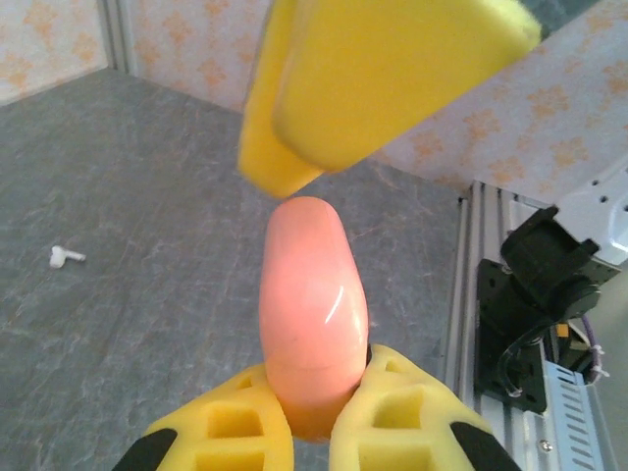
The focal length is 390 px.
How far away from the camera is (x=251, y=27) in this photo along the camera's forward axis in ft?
2.16

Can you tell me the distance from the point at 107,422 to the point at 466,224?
1.716ft

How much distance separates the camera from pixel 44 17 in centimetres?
61.4

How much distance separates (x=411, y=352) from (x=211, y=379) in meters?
0.20

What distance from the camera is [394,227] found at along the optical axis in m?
0.55

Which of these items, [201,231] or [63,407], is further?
[201,231]

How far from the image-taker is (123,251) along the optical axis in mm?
425

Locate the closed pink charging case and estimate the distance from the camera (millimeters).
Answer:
(312, 295), 70 millimeters

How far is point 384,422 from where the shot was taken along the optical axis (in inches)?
2.67

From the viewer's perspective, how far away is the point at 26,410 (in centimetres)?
29.5

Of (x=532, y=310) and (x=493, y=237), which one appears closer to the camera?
(x=532, y=310)

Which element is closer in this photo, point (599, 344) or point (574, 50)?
point (599, 344)

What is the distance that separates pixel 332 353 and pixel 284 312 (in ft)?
0.04

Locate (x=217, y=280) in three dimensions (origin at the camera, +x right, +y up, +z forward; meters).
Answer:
(-0.100, -0.048, 0.420)

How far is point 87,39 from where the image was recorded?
2.301 feet

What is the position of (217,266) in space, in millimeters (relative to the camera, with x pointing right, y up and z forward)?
(-103, -34, 434)

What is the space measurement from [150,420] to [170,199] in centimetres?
28.1

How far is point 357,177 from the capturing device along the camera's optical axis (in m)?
0.62

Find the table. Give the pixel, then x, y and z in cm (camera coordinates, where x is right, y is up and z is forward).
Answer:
(146, 186), at (-21.6, 6.6, 51.0)

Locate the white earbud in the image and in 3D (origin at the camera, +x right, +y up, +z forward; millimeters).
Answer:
(61, 257), at (-255, -22, 394)
